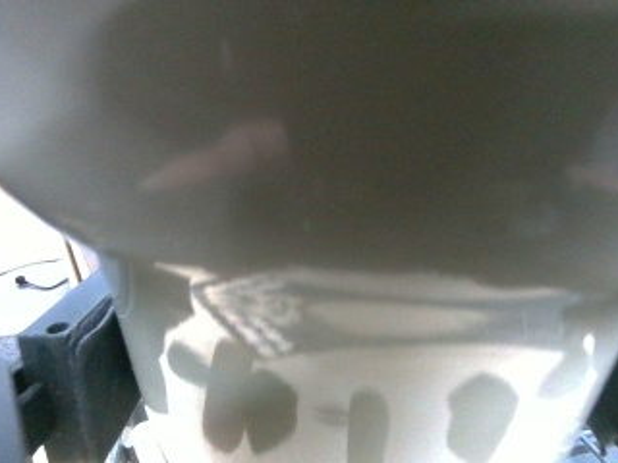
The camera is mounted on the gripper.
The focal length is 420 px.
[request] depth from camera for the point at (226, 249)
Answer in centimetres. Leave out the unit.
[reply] 5
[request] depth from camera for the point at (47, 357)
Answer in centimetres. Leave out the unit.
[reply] 6
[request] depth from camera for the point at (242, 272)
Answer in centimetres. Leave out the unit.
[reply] 5
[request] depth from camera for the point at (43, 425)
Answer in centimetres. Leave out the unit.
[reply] 7
